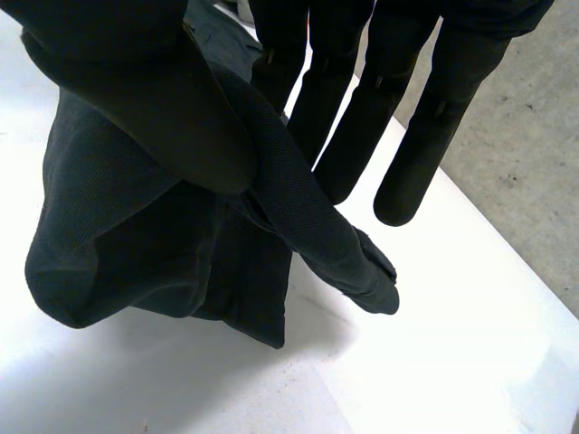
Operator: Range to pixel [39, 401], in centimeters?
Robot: Roughly 13.7 cm.
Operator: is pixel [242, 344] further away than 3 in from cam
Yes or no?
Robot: Yes.
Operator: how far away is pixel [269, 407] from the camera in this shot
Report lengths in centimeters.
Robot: Roughly 18.5 cm.
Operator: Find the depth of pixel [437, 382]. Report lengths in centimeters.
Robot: Roughly 27.1 cm.
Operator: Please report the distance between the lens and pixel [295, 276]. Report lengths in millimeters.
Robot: Roughly 259 mm.
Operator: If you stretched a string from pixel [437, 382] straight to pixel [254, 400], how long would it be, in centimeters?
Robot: Roughly 16.2 cm.
